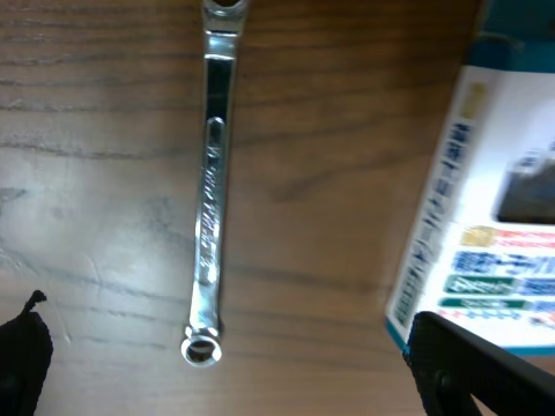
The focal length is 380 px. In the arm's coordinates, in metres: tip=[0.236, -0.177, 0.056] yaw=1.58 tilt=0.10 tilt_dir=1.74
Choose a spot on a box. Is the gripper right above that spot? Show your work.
Box: at (500, 269)
Where the gripper would land: (209, 226)
Error right in the image ≈ 0.114 m
Error up in the image ≈ -0.011 m
Image right, in the arm's axes = (cos(yaw), sin(yaw)) = (cos(1.58), sin(1.58)) = (-0.009, 1.000)
Image up, in the arm's axes = (-sin(yaw), cos(yaw)) = (-1.000, -0.009)
Move = error right · image right + error up · image up = 0.114 · (-0.009, 1.000) + (-0.011) · (-1.000, -0.009) = (0.010, 0.114) m
New position = tip + move = (0.236, -0.177) + (0.010, 0.114) = (0.246, -0.063) m
Length of the move = √(0.010² + 0.114²) = 0.114 m
Lined up (within 0.02 m)? 0.114 ≥ 0.02, so no
